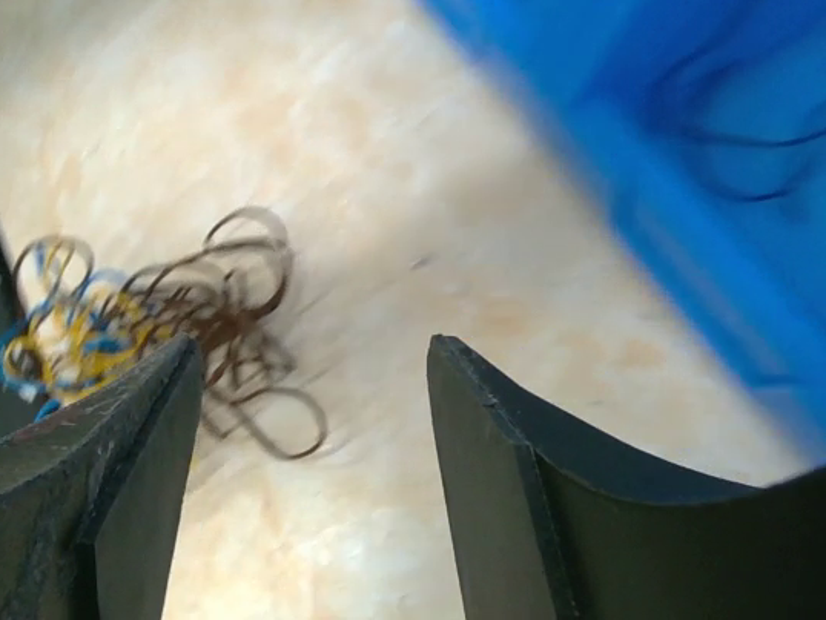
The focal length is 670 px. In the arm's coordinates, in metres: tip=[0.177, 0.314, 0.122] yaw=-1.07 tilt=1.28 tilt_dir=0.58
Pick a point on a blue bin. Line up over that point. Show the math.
Blue bin: pixel (725, 28)
Where the gripper would land: (400, 422)
Gap right in the picture ≈ 0.122 m
Gap up in the picture ≈ 0.115 m
Picture right, in the arm's axes = (cos(yaw), sin(yaw)) = (cos(-1.07), sin(-1.07)) = (0.480, -0.877)
Picture up, in the arm's axes = (-sin(yaw), cos(yaw)) = (0.877, 0.480)
Move = gap right × picture right + gap up × picture up = 0.122 × (0.480, -0.877) + 0.115 × (0.877, 0.480) = (0.159, -0.052) m
New position = tip + move = (0.177, 0.314) + (0.159, -0.052) = (0.336, 0.262) m
Length of the move = √(0.159² + (-0.052)²) = 0.167 m
Lined up before the move (within 0.02 m)? 0.167 ≥ 0.02, so no
